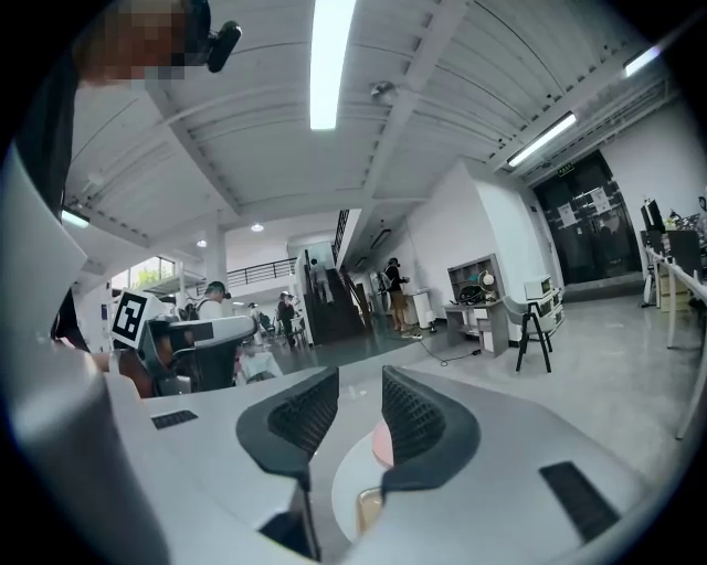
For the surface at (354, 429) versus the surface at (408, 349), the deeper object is the surface at (408, 349).
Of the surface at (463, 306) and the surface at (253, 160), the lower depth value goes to the surface at (253, 160).
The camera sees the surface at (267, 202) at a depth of 2.41 metres.
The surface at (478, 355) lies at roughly 2.07 metres from the camera.
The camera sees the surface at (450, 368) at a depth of 2.05 metres.
